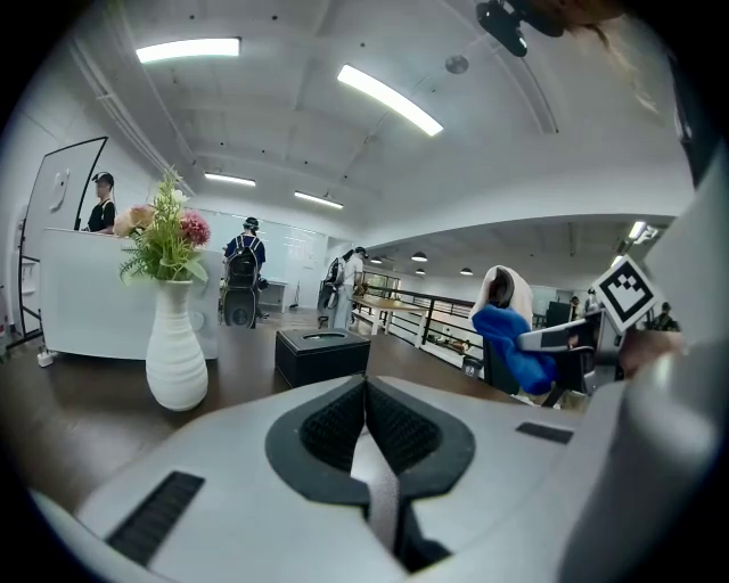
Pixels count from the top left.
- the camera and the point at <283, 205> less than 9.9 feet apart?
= no
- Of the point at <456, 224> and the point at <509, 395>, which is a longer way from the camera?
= point at <456, 224>
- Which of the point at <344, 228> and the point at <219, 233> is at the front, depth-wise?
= point at <219, 233>
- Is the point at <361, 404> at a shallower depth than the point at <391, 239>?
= yes
